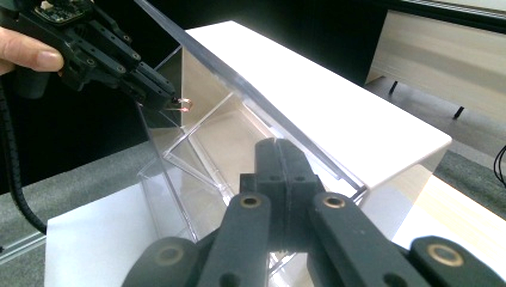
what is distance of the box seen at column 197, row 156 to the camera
12.3 inches
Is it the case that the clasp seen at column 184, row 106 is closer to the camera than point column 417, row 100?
Yes
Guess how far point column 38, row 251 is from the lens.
43.8 inches
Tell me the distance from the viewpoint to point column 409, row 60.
55.0 inches
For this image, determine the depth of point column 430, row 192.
17.0 inches
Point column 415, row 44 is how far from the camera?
52.2 inches
